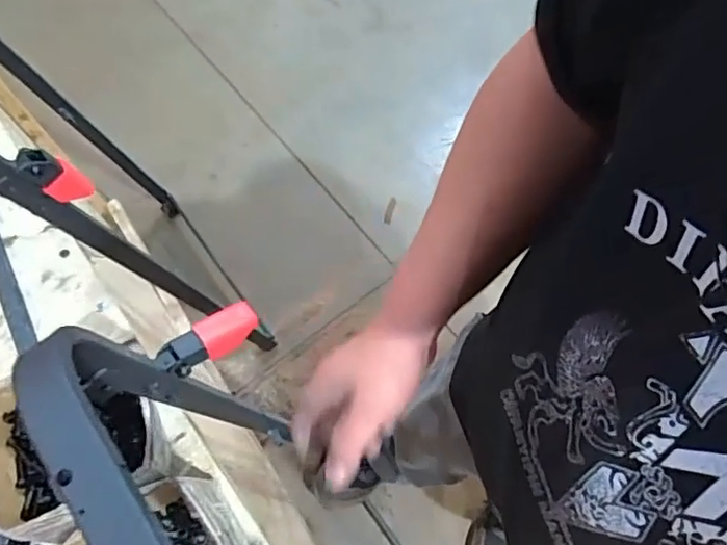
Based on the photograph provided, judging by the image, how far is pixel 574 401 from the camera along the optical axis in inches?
12.30

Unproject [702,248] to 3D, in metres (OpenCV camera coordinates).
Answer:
(0.137, -0.010, 0.237)

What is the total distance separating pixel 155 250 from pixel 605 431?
5.339 ft

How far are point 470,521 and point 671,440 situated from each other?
44.79 inches

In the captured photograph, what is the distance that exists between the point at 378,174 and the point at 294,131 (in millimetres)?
353

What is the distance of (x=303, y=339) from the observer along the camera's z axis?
1479mm

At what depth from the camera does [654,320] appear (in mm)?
264

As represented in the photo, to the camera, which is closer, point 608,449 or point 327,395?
point 608,449

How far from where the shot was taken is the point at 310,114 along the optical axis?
1.950 m

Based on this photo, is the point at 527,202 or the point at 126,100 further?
the point at 126,100

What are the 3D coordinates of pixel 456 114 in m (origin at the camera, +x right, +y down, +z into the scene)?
(0.284, -0.483, 1.832)

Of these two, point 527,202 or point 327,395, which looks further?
point 327,395

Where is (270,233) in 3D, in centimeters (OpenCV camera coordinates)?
(-24.6, -10.4, 163.0)

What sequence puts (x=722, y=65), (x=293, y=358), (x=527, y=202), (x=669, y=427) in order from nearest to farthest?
(x=722, y=65) < (x=669, y=427) < (x=527, y=202) < (x=293, y=358)

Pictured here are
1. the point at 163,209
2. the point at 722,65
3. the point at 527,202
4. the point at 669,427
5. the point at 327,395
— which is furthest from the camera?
the point at 163,209

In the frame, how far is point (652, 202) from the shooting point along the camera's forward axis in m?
0.254

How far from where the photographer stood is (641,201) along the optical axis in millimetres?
260

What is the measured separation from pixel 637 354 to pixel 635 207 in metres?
0.069

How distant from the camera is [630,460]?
287mm

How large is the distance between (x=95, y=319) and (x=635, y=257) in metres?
0.613

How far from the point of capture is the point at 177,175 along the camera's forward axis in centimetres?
173.7

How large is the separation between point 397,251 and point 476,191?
1196mm

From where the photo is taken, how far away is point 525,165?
0.419m
